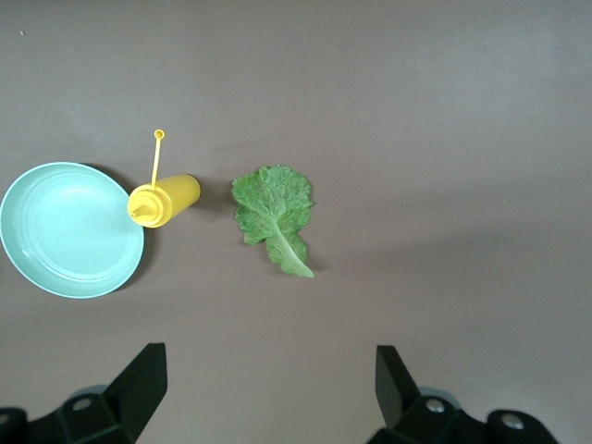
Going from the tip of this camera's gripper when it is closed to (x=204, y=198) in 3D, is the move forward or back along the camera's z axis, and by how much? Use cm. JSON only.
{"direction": "forward", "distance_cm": 36.1}

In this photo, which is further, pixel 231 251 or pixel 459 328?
pixel 459 328

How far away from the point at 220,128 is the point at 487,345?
54.9 cm

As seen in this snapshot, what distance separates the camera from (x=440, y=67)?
1.627ft

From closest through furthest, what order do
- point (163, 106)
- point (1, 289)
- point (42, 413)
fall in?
point (163, 106) → point (1, 289) → point (42, 413)

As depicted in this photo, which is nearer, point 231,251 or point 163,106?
point 163,106

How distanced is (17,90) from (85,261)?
251mm

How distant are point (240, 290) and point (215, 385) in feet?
0.57

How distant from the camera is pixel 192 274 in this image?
549 millimetres

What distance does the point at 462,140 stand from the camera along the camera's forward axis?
0.52 m

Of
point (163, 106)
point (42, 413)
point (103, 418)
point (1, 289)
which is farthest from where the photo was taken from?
point (42, 413)

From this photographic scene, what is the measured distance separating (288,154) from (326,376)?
0.37m

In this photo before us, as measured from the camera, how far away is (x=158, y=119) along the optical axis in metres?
0.50

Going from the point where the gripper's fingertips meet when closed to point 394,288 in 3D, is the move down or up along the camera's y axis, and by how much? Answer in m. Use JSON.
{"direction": "down", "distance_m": 0.042}

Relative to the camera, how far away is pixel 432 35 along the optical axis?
1.597 feet

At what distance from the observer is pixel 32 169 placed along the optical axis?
0.48 metres

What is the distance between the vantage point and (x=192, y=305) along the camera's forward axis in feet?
1.83

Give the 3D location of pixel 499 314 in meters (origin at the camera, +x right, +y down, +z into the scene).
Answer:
(0.328, 0.149, 0.581)

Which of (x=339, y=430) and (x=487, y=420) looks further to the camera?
(x=339, y=430)

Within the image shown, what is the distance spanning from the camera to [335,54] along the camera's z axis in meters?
0.49

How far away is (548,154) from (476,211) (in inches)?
5.21

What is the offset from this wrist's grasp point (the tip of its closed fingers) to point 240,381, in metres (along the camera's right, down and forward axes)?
(-0.085, 0.202, 0.427)

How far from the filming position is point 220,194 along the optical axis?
0.52m

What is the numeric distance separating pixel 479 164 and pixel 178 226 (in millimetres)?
455

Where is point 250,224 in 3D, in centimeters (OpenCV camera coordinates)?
(-7.1, 0.1, 52.6)

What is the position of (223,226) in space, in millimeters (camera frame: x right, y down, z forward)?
(-112, 4, 535)

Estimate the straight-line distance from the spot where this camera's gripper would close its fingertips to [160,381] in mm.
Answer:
49
